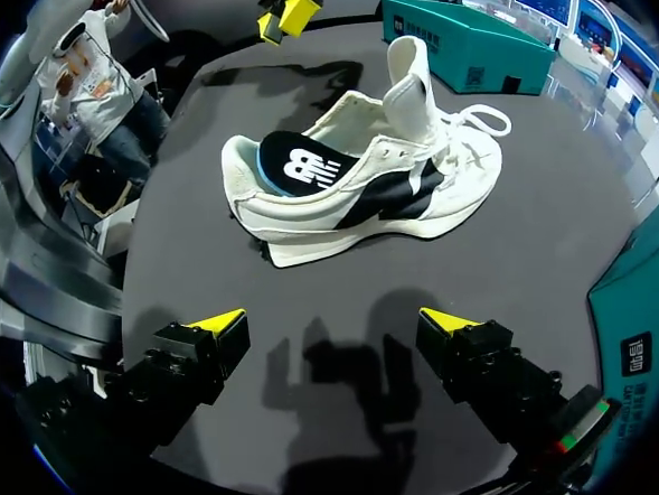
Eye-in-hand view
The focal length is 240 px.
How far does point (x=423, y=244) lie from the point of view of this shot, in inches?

8.9 inches, roughly.

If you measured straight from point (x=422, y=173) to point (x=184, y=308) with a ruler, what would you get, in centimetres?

About 28.4 centimetres, straight-line.

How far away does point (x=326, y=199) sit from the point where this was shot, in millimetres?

Point (x=326, y=199) sits about 162 millimetres away.

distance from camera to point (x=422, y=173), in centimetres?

17.8 centimetres.

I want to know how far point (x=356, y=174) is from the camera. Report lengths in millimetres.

The depth is 150 millimetres.

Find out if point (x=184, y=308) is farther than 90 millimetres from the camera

Yes.

